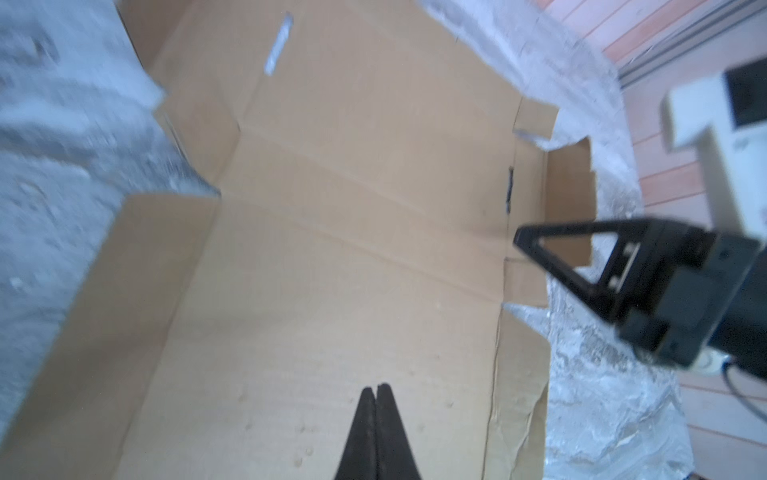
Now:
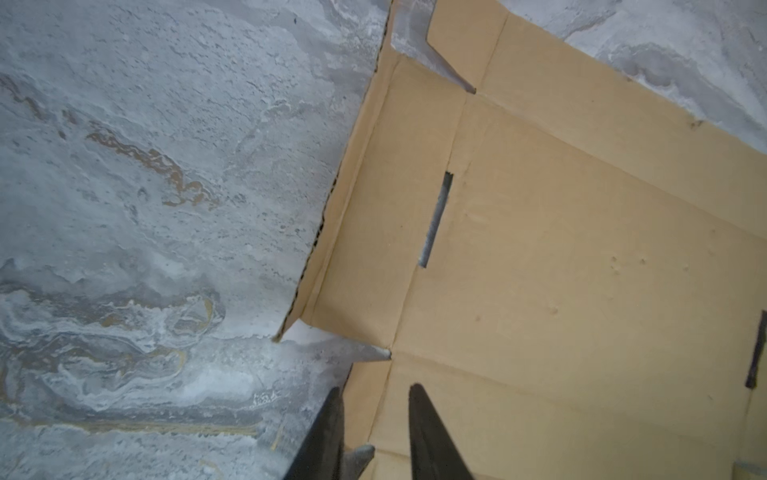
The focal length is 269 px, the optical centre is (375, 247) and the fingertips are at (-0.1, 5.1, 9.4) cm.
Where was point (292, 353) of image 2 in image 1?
[135, 110]
